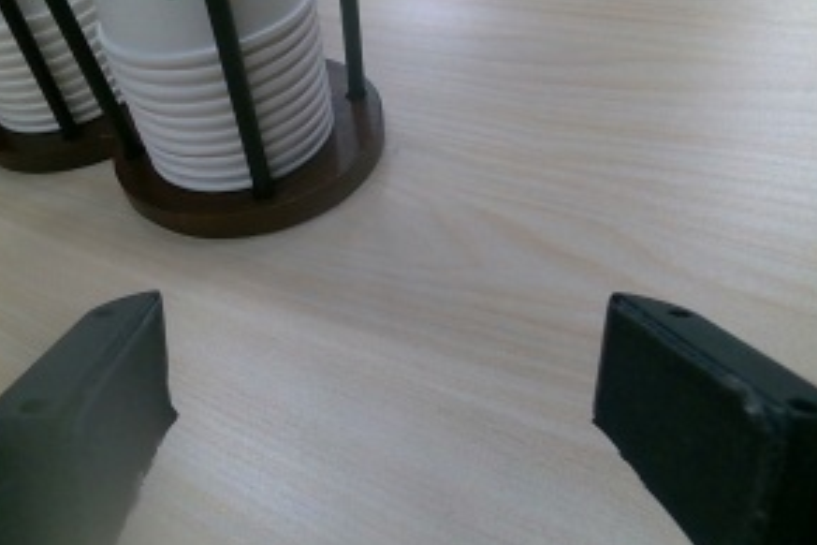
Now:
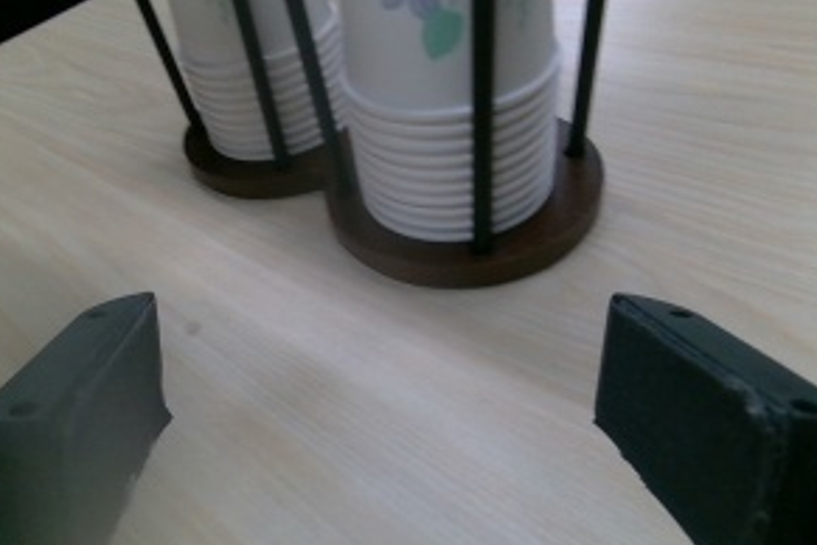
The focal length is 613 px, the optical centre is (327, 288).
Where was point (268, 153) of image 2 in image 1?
[52, 122]
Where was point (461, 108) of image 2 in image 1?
[209, 47]
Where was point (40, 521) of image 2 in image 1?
on the gripper
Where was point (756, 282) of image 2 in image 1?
[515, 199]
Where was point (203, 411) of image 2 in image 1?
out of view
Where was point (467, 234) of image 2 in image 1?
[247, 181]
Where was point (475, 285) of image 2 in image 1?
[263, 231]
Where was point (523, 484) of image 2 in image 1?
[304, 411]
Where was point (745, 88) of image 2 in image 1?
[512, 29]
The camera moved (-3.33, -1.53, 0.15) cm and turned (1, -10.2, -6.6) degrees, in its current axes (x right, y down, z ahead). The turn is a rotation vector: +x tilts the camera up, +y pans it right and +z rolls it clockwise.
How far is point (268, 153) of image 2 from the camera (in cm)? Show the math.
In image 1: (52, 122)
Lens distortion: small
With the camera's turn undone = (52, 122) rotated by (-1, 10.2, 6.6) degrees = (194, 120)
Shift in x = 194 - 268 = -74 px
Pixels from centre = 194 - 327 = -133 px
Depth = (focal length × move right - pixels from centre × move ahead) / shift = (613 × (-3.33) - (-133) × 0.15) / (-74) = (-2041.29 - (-19.95)) / (-74) = -2021.34 / (-74) = 27.3 cm
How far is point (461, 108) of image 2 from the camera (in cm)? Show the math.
In image 1: (209, 47)
Lens distortion: small
With the camera's turn undone = (209, 47) rotated by (-1, 10.2, 6.6) degrees = (347, 57)
Shift in x = 347 - 461 = -114 px
Pixels from centre = 347 - 327 = 20 px
Depth = (focal length × move right - pixels from centre × move ahead) / shift = (613 × (-3.33) - 20 × 0.15) / (-114) = (-2041.29 - 3) / (-114) = -2044.29 / (-114) = 17.9 cm
